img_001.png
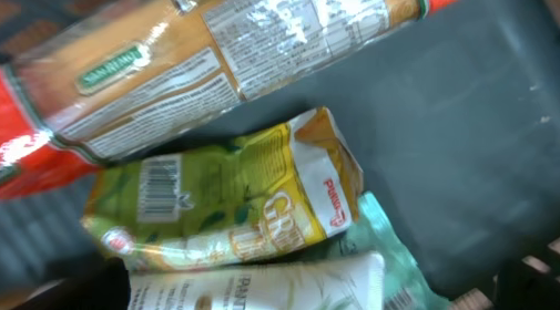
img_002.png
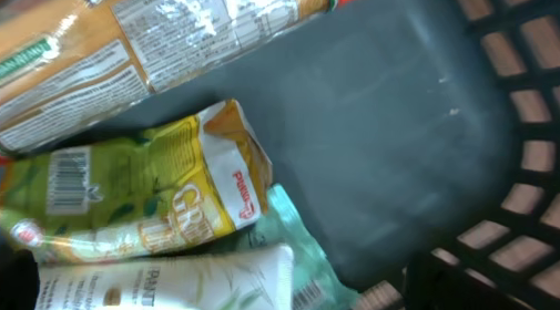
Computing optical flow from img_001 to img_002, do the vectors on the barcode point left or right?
left
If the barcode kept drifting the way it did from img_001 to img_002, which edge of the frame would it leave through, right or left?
left
